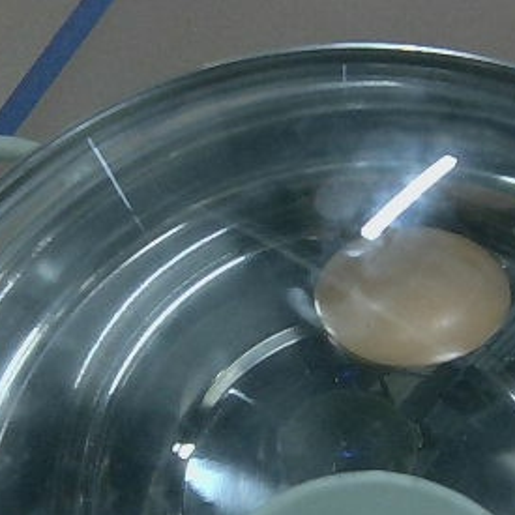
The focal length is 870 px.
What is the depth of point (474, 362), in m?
0.282
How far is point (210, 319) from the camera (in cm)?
27.3
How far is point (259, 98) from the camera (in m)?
0.198
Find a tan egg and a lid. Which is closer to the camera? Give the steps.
Tan egg: at (411, 298), depth ≈ 26.8 cm
Lid: at (21, 459), depth ≈ 23.2 cm
Depths: 23.2 < 26.8
Closer: lid
